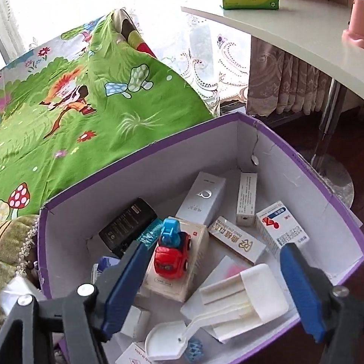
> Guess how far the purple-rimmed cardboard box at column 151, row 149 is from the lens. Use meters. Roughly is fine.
Roughly 0.28 meters.
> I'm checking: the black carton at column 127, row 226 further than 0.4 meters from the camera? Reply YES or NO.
NO
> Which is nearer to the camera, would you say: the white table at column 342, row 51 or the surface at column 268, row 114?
The white table at column 342, row 51, by the look of it.
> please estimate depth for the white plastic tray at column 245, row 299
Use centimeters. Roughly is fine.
About 21 centimeters.
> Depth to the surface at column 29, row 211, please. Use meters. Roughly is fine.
Its depth is about 0.27 meters.
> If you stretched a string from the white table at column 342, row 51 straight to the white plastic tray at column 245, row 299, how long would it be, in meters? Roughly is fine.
0.34 meters
